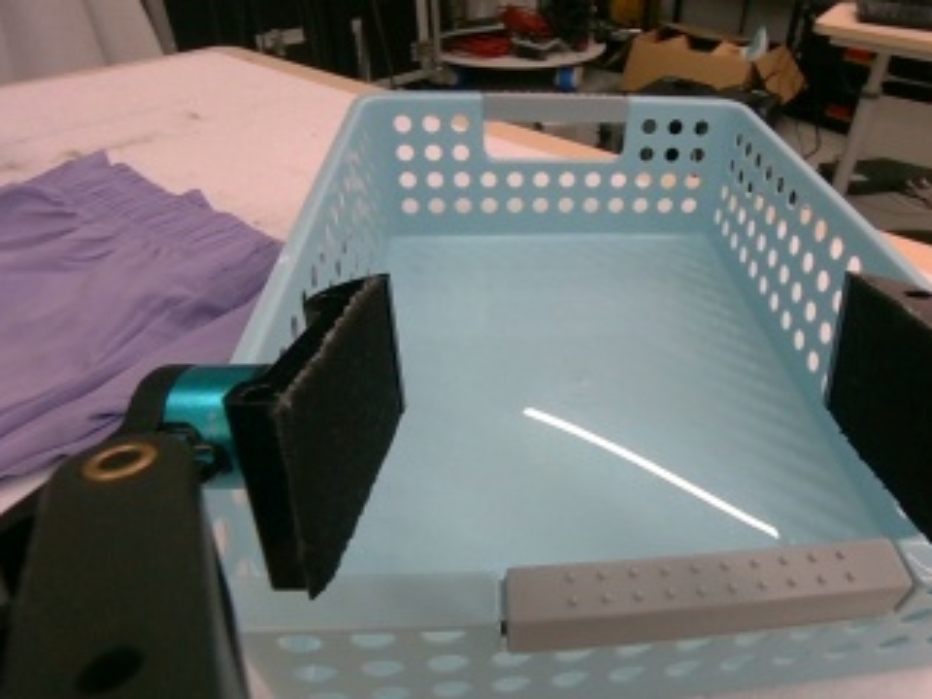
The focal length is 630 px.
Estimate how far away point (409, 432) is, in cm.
25.4
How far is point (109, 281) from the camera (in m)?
0.287
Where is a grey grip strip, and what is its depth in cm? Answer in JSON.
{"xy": [703, 595], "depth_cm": 12.8}
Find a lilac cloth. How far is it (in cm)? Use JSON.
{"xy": [85, 307], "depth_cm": 28.0}
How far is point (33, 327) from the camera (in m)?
0.281
